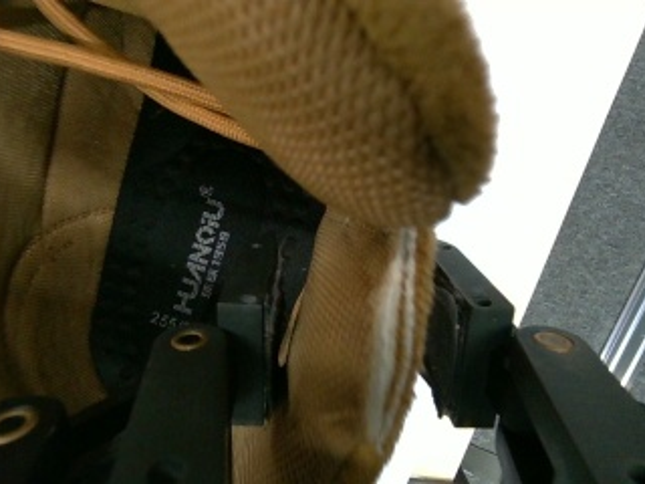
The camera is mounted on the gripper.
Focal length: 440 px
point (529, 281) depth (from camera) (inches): 9
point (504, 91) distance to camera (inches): 8
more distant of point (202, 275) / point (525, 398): point (202, 275)
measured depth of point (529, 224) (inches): 8
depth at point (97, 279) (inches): 5
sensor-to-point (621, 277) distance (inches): 35
